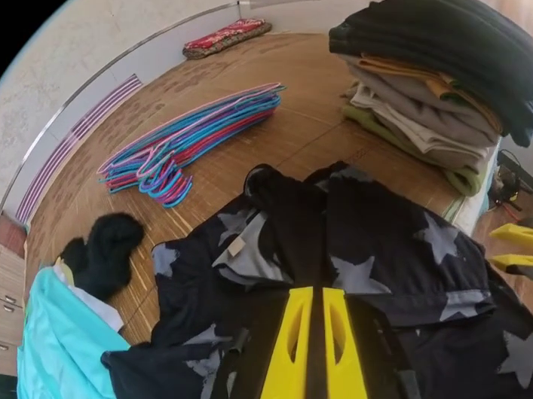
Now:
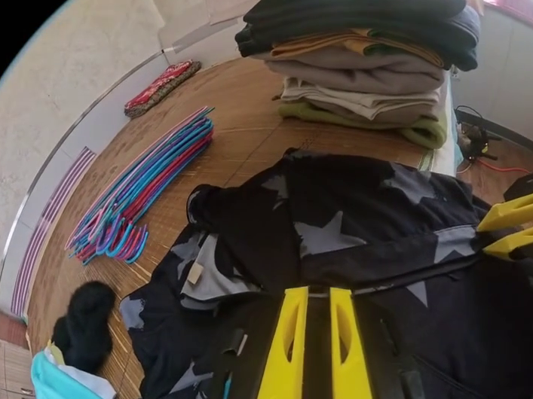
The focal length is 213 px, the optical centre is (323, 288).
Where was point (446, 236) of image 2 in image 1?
moved
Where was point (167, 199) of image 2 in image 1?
[217, 158]
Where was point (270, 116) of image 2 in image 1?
[332, 110]
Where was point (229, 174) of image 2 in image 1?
[284, 156]
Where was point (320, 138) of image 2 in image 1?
[374, 152]
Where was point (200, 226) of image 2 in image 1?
[253, 203]
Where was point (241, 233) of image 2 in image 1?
[289, 219]
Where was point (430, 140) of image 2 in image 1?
[466, 187]
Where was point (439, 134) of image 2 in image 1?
[475, 185]
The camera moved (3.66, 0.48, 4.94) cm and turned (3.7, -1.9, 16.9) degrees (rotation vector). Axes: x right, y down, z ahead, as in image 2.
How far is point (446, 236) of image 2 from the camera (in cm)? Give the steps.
In image 1: it moved, so can't triangulate
Depth ≈ 19.2 cm
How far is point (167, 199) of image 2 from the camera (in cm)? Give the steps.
In image 1: (217, 158)
Lens distortion: too large to triangulate
Depth ≈ 33.3 cm
